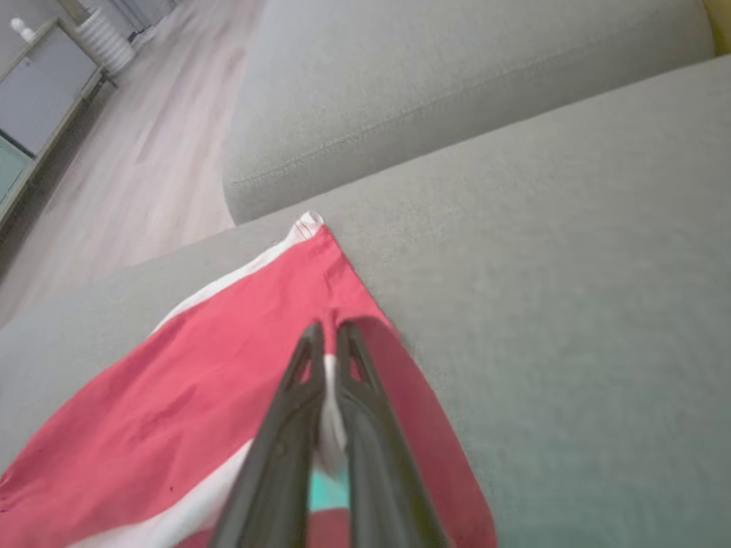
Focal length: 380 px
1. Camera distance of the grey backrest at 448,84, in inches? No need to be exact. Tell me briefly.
16 inches.
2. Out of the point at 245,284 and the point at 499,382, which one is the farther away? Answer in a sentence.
It would be the point at 245,284.
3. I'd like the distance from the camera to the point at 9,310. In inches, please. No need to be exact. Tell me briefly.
Maybe 55 inches.
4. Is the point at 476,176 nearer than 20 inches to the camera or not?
Yes.
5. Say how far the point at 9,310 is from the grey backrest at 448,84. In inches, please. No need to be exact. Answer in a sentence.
That's roughly 74 inches.
